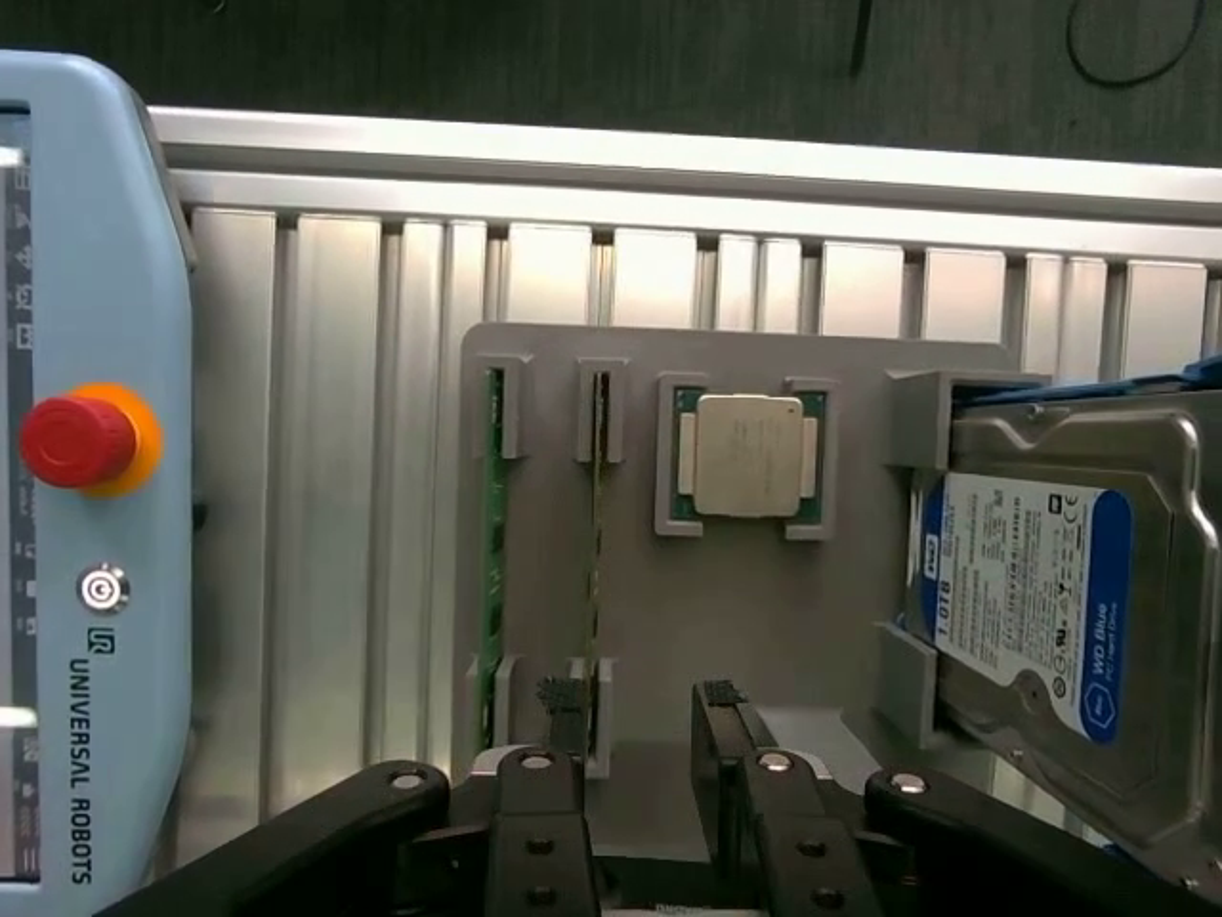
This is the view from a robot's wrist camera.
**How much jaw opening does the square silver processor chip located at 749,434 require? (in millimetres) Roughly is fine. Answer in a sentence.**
I'd put it at 38 millimetres.

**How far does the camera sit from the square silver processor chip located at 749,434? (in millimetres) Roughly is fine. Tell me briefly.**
Somewhere near 267 millimetres.

